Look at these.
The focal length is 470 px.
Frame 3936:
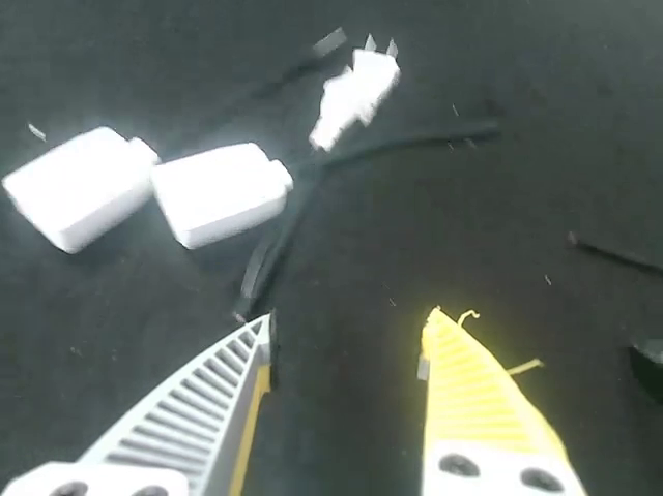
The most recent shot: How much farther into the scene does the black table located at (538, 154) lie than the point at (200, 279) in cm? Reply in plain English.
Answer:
6.6 cm.
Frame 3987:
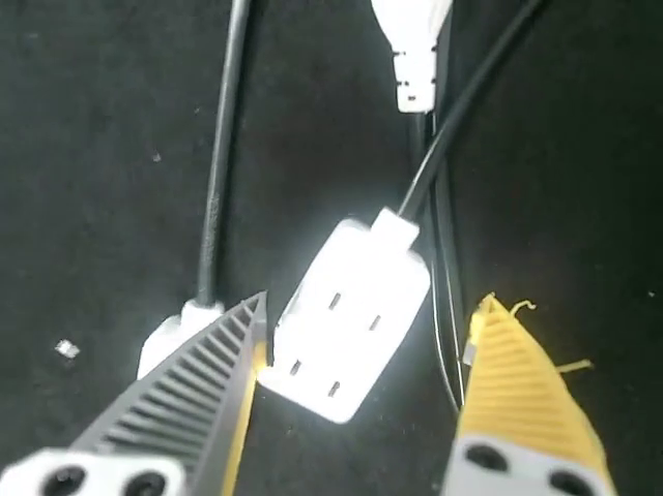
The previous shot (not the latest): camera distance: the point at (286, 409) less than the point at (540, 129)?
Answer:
Yes.
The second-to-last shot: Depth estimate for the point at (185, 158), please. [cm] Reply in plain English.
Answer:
The depth is 22.8 cm.
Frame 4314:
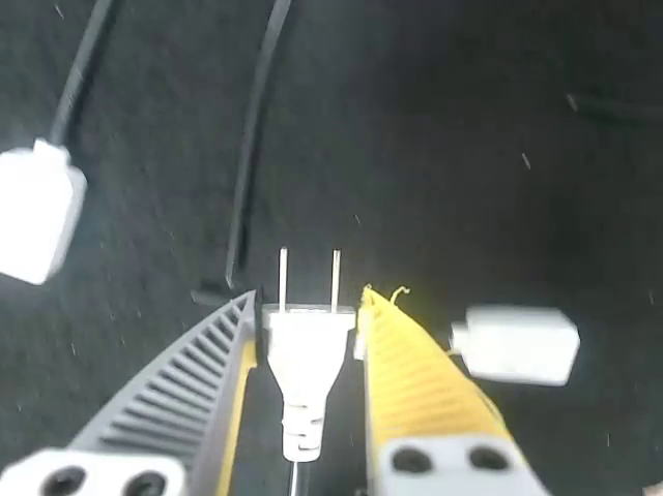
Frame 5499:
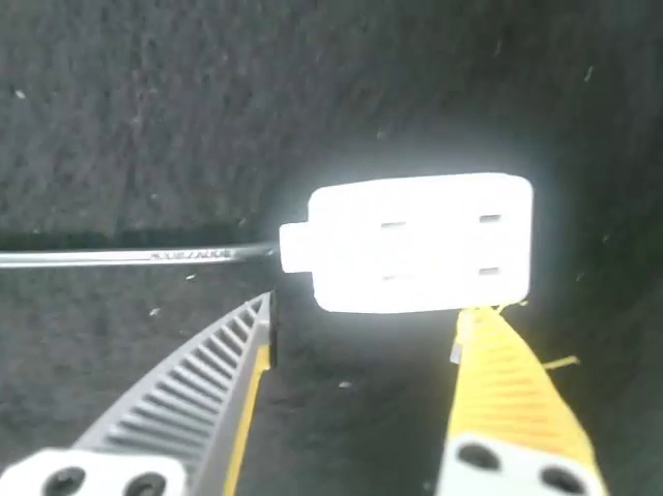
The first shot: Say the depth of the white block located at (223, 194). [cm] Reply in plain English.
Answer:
It's about 19.8 cm away.
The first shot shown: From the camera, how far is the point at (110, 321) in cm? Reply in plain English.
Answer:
Approximately 18.7 cm.
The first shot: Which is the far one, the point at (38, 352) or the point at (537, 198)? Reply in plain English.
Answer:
The point at (537, 198), it's more distant.
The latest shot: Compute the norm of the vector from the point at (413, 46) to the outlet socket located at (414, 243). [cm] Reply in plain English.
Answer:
Straight line: 5.1 cm.
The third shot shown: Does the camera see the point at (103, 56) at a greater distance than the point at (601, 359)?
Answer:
No.
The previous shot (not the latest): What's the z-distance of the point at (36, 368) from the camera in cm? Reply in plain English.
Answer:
23.9 cm.
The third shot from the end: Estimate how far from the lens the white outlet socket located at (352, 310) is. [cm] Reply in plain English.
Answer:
Estimated at 11.4 cm.
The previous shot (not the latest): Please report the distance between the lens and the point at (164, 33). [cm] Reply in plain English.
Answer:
About 18.7 cm.
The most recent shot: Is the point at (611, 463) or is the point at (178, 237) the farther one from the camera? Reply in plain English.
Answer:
That's the point at (611, 463).
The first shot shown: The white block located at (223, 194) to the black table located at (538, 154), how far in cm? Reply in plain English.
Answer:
Looks like 17.9 cm.
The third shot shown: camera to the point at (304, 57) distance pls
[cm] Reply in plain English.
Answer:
The point at (304, 57) sits about 19.1 cm away.
